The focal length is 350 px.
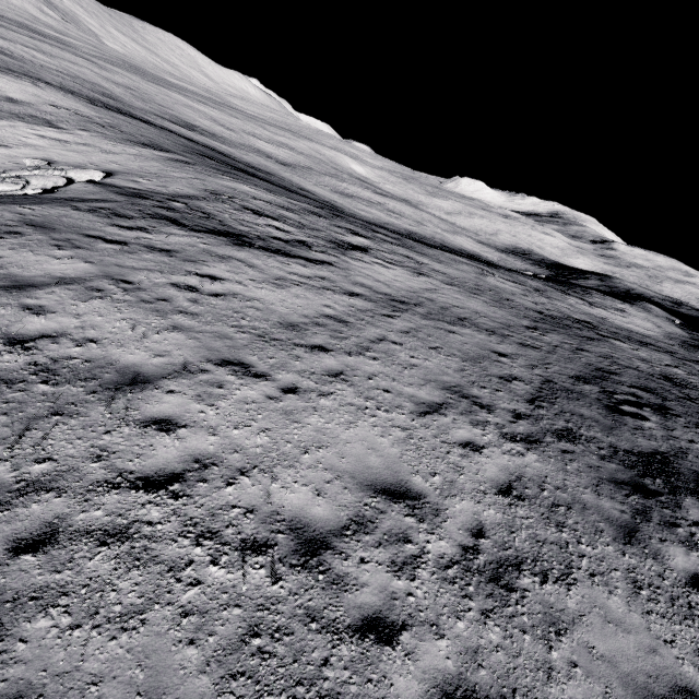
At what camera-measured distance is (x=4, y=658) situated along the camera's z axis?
10.0ft

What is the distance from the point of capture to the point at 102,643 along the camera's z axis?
10.8 ft

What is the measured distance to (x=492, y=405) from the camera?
898 cm

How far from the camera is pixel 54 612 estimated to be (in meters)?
3.39

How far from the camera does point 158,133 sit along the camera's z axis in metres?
33.3

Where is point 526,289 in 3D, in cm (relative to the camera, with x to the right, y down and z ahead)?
(1346, -452, 2652)

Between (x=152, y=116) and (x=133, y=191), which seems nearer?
(x=133, y=191)

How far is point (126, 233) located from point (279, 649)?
12.2 m

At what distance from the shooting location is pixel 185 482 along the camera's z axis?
15.8 feet

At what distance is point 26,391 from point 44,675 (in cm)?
395

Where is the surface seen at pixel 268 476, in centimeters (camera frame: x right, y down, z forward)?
(-123, 192, 528)

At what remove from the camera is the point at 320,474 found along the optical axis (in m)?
5.59

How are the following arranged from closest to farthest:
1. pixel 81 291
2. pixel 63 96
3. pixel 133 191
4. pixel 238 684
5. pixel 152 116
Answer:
pixel 238 684 → pixel 81 291 → pixel 133 191 → pixel 63 96 → pixel 152 116

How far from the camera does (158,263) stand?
32.6ft

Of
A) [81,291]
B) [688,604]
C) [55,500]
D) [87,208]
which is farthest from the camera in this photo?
[87,208]

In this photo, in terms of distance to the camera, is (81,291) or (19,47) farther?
(19,47)

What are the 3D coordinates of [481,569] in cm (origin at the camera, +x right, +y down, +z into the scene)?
(191, 320, 508)

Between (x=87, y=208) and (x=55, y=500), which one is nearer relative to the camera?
(x=55, y=500)

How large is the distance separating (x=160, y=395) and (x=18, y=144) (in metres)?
23.1

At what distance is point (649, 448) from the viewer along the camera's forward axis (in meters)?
9.29

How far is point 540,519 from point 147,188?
19711 mm

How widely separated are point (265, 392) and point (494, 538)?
4645mm

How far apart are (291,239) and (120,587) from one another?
14495 millimetres
